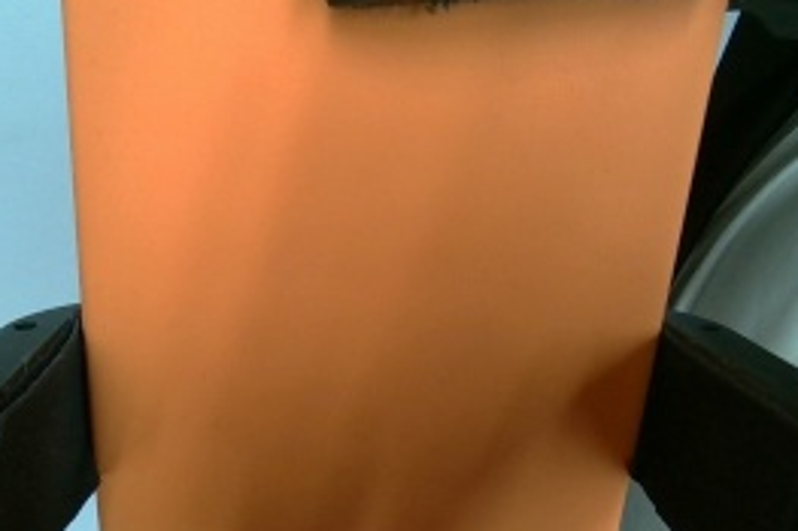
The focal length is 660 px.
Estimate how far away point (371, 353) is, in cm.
8.1
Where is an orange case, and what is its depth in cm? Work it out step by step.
Location: (380, 183)
Edge pixels: (89, 342), (650, 342)
Span in the image = 650 - 89 = 561 px
Actual span: about 6.9 cm
Depth = focal length * actual span / span in the image = 660 * 6.9 / 561 = 8.1 cm
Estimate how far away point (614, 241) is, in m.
0.076
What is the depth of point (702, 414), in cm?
7.5
